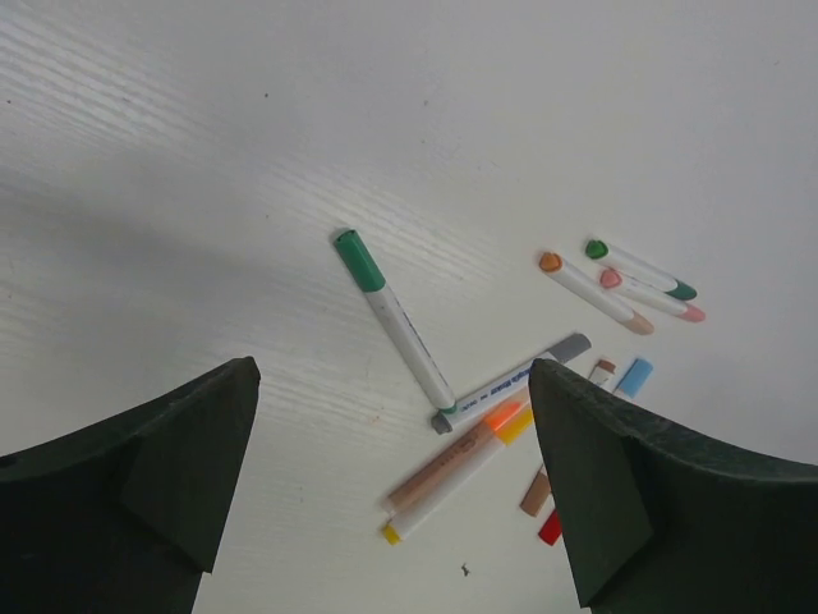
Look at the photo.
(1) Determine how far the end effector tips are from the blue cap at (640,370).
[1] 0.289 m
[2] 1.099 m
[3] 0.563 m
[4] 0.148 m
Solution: 1
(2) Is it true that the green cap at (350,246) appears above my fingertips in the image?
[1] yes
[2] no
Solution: 1
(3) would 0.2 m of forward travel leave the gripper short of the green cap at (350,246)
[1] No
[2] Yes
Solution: 1
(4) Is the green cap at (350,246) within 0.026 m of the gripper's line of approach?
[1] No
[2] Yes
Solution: 1
